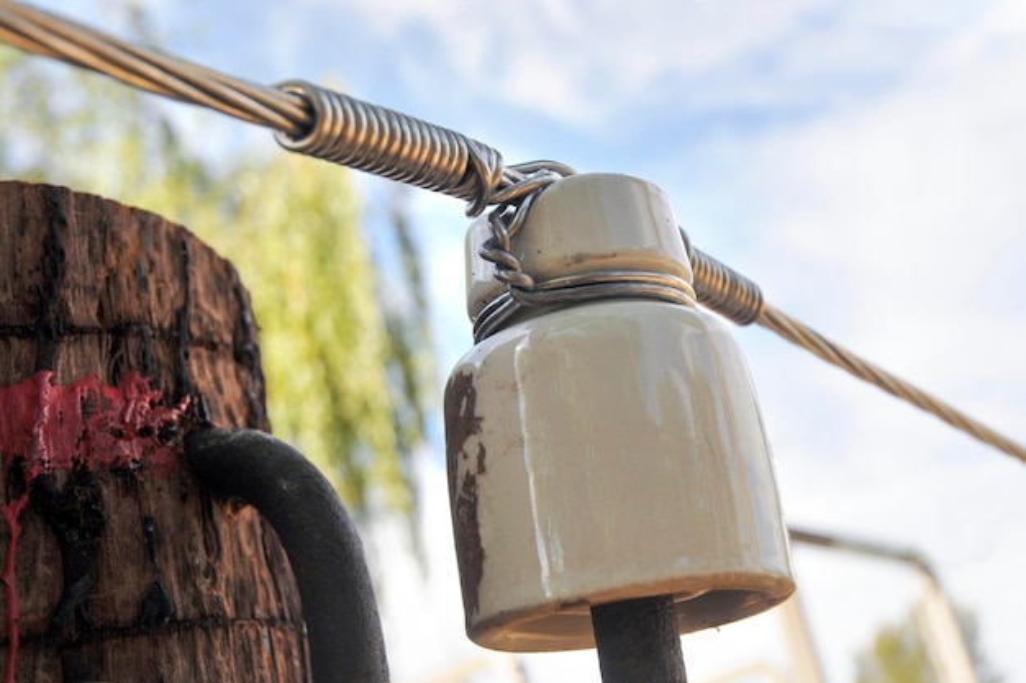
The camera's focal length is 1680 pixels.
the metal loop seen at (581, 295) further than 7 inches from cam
Yes
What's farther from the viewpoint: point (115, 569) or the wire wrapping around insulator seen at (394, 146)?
Point (115, 569)
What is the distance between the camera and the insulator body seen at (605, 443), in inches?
Approx. 15.2 inches
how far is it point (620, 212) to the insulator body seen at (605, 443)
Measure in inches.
Approx. 2.7 inches
